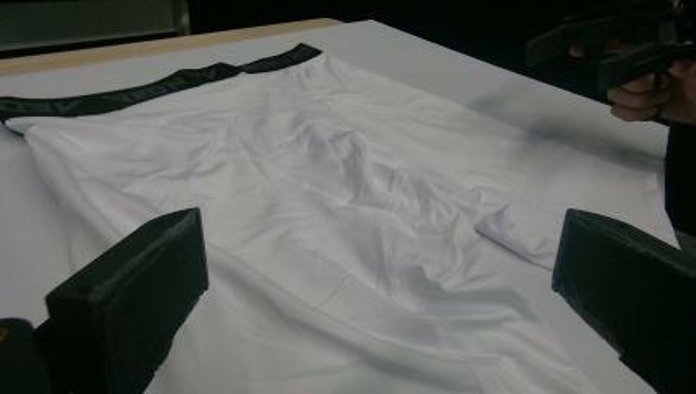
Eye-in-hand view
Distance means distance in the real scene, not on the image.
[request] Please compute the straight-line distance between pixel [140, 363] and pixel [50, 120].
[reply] 274 millimeters
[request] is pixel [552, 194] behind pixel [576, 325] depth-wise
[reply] yes
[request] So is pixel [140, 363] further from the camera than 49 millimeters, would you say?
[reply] yes
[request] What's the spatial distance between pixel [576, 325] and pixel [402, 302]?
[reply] 106 millimeters
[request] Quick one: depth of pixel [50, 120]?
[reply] 256 millimeters
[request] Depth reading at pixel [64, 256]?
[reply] 181 millimeters
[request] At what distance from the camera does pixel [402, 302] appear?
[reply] 188 millimeters
